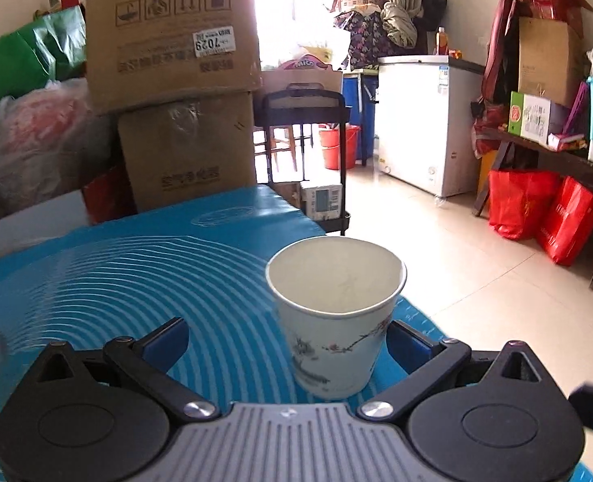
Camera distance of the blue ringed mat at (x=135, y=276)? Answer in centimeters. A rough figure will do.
~28 centimeters

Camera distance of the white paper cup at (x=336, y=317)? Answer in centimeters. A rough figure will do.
~12 centimeters

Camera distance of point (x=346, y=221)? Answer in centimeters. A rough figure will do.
~70 centimeters

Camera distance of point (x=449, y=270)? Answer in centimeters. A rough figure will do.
~102 centimeters

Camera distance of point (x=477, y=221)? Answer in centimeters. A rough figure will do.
~133 centimeters

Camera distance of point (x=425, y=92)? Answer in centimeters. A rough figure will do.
~145 centimeters

